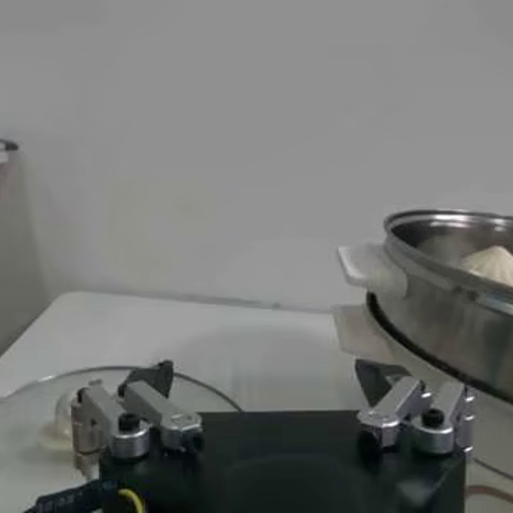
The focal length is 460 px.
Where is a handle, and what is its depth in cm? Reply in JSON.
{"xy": [372, 273], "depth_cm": 36.2}
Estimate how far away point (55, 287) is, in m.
0.780
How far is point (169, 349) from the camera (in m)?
0.610
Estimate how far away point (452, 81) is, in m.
0.647
